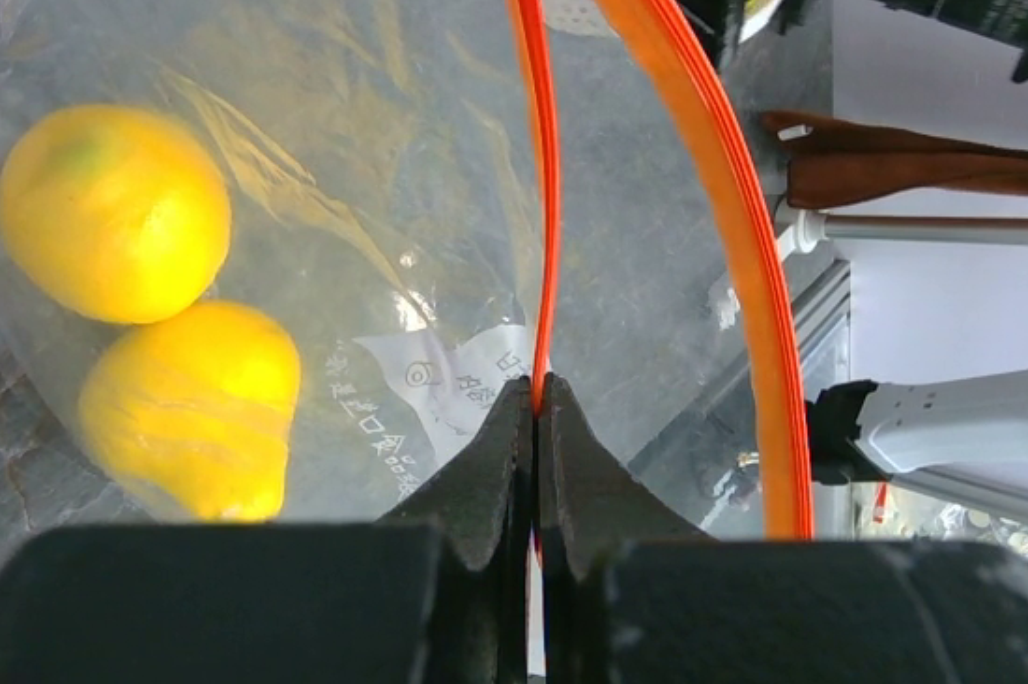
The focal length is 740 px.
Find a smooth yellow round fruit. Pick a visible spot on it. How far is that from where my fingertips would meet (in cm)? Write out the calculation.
Where the fingertips would meet: at (537, 393), depth ≈ 14.9 cm
Smooth yellow round fruit: at (113, 197), depth ≈ 22.4 cm
Ahead = object depth - fingertip depth = 22.4 - 14.9 = 7.5 cm
Right of the fingertips ≈ -13.1 cm
Down from the fingertips ≈ -5.1 cm
Straight-line distance = √(ahead² + right² + down²) = √(7.5² + (-13.1)² + (-5.1)²) = 15.9 cm
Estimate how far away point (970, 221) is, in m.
0.635
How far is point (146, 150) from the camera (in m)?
0.233
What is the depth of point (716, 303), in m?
0.637
